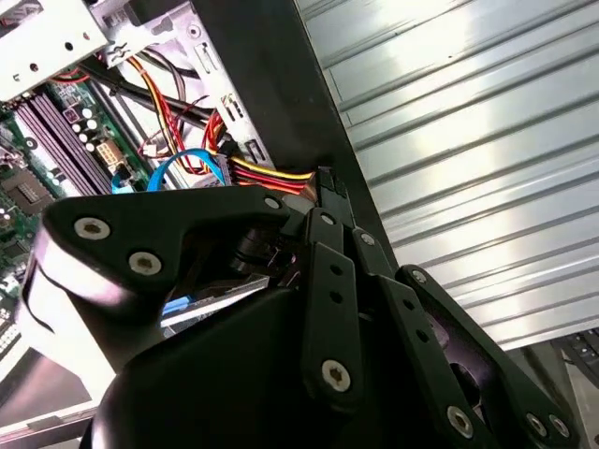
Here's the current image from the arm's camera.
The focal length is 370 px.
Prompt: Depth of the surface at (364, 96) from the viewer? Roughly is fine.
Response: 33 centimetres

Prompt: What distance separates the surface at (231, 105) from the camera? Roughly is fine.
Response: 16 centimetres

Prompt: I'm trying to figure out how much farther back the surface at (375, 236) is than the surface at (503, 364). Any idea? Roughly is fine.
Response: 10 centimetres

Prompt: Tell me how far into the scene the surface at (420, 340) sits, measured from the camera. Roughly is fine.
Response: 9 centimetres

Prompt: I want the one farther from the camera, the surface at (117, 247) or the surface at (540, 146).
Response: the surface at (540, 146)

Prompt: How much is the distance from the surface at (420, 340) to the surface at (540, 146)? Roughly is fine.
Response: 34 centimetres

